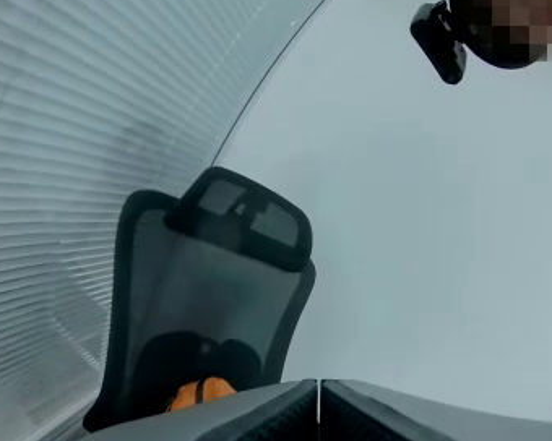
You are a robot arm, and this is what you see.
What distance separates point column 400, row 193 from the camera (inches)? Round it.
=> 27 in.
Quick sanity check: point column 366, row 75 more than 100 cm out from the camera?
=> No.
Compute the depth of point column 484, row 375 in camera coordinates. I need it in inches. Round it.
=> 22 in.
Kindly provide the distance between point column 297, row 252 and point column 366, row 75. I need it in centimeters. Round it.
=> 62 cm.
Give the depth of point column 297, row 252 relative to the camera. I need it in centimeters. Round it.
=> 62 cm.
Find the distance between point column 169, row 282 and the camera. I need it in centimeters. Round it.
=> 51 cm.
